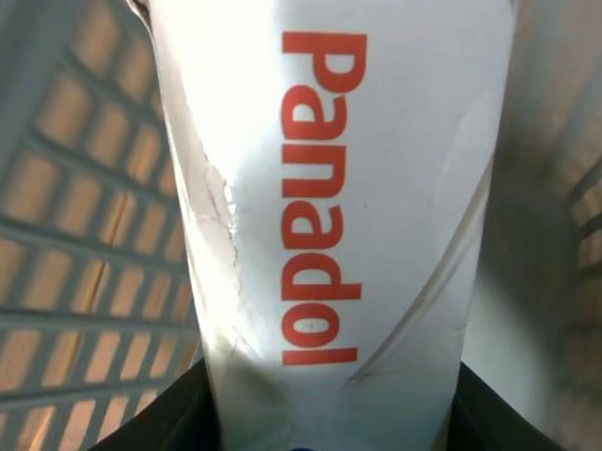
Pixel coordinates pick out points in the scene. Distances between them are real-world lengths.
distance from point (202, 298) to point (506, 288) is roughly 27.0 cm
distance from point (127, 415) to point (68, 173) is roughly 14.6 cm
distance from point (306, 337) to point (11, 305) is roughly 16.7 cm
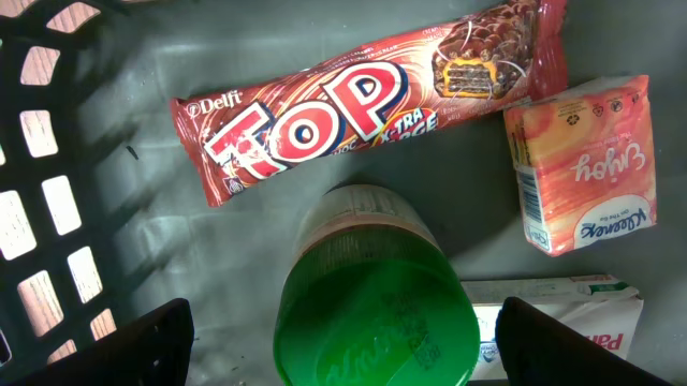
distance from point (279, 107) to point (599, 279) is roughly 19.5 cm
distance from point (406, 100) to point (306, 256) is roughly 8.0 cm
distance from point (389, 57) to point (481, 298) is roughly 13.1 cm
